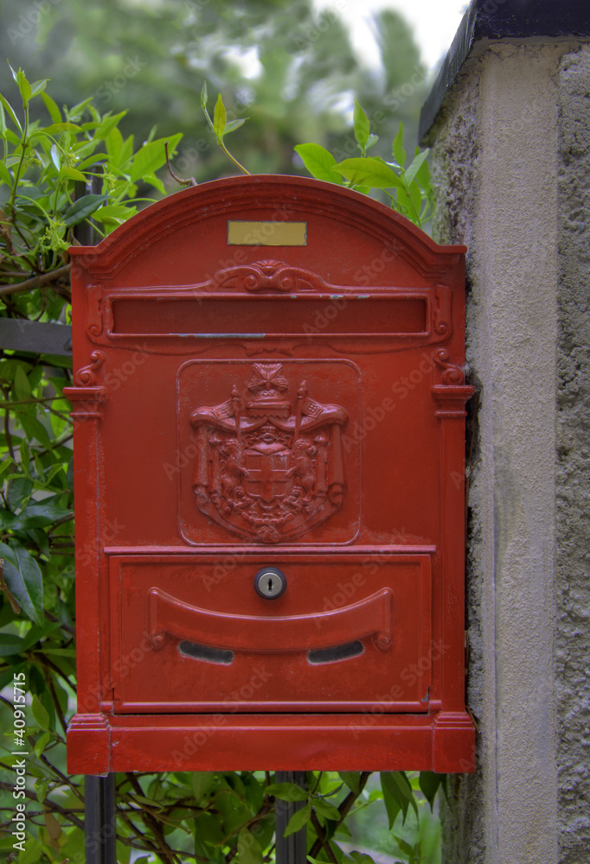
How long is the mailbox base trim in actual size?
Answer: It's about 27.6cm long.
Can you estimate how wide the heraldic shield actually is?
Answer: I'd put it at 9.7cm.
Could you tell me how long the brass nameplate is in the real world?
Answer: It's 5.4cm long.
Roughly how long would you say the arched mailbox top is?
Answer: Around 26.9cm, longest side.
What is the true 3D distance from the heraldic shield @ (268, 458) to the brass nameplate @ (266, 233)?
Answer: The distance is about 15.3cm.
